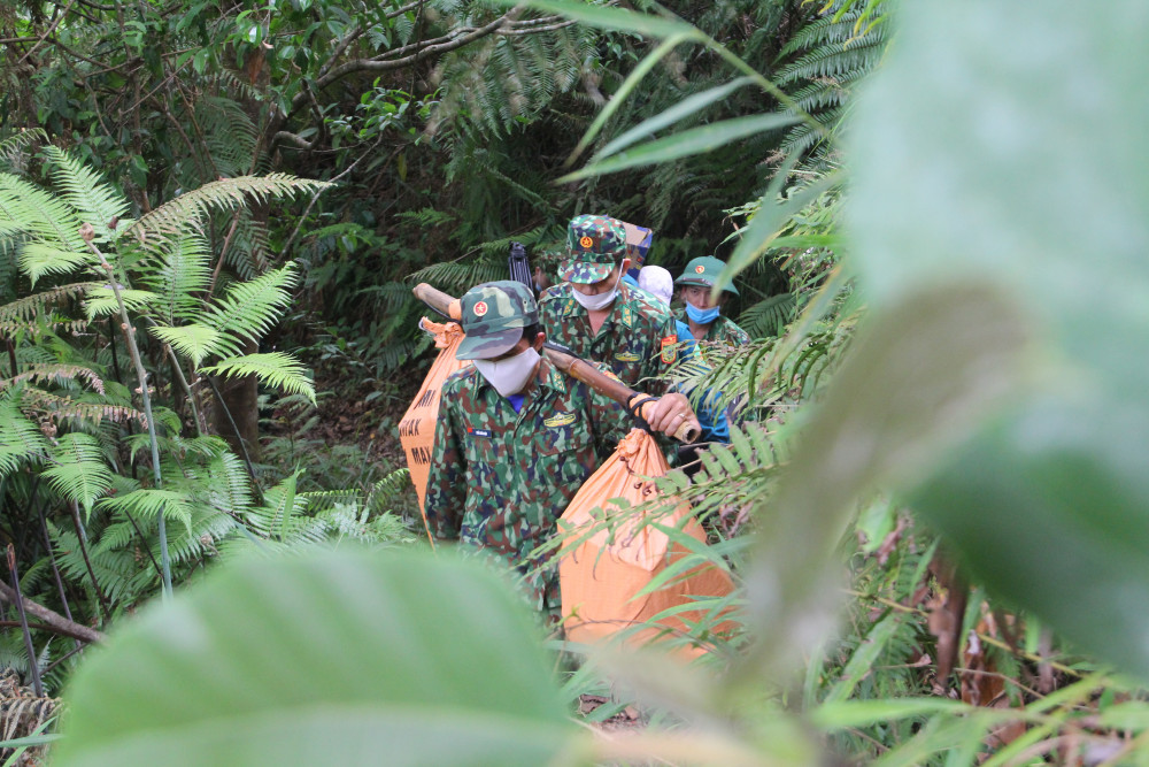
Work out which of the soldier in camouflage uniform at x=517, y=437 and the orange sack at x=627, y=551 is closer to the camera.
The orange sack.
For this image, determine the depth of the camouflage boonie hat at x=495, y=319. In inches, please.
148.2 in from the camera.
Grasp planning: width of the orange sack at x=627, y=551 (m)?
Roughly 0.549 m.
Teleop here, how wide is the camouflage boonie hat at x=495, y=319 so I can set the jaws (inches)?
Close to 8.6 in.
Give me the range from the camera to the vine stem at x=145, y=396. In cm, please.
About 299.0 cm.
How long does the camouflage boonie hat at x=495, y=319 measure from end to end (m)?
It's about 0.307 m long.
